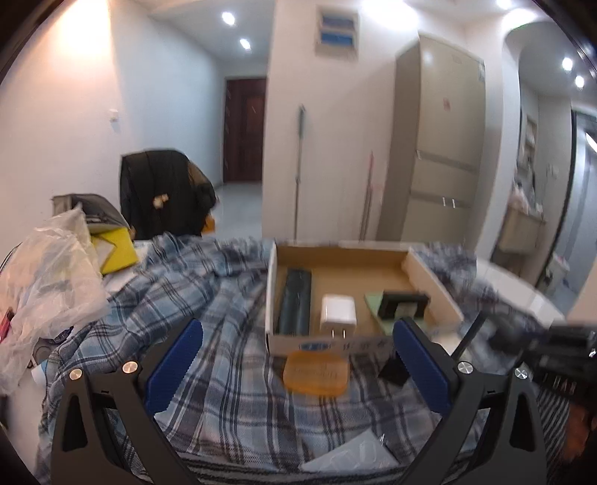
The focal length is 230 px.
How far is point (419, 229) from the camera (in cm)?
132.2
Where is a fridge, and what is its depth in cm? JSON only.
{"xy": [437, 149], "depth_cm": 107.7}
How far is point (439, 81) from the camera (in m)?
0.865
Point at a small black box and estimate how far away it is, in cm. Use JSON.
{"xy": [403, 304], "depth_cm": 26.1}
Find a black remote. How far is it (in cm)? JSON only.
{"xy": [295, 300], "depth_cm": 29.1}
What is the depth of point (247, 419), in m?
0.158
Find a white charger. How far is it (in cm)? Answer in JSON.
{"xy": [338, 312], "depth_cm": 25.8}
